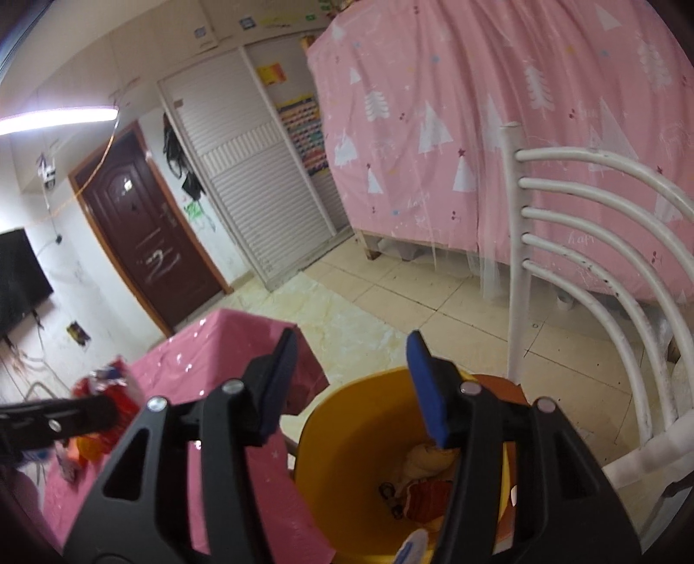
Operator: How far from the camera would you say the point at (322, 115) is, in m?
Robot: 1.47
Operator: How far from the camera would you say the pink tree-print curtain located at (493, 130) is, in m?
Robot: 0.75
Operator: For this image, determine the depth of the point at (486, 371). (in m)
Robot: 0.86
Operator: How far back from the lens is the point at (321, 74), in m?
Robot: 1.30
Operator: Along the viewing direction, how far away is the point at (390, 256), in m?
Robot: 1.84
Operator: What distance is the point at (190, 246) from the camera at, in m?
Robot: 2.28
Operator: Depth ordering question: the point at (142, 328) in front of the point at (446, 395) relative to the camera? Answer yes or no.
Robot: No.
